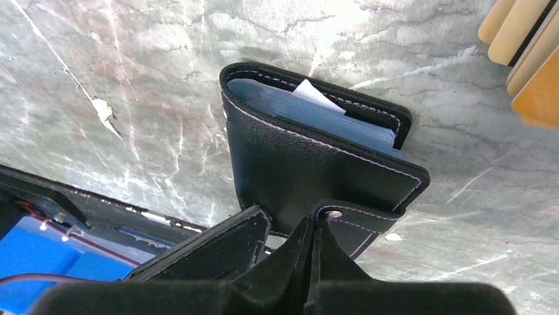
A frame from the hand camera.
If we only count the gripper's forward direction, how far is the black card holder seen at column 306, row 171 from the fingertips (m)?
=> Around 0.008 m
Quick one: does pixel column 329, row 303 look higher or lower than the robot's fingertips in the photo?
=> Lower
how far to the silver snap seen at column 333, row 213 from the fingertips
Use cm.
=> Around 1.1 cm
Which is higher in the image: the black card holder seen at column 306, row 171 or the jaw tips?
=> The black card holder seen at column 306, row 171
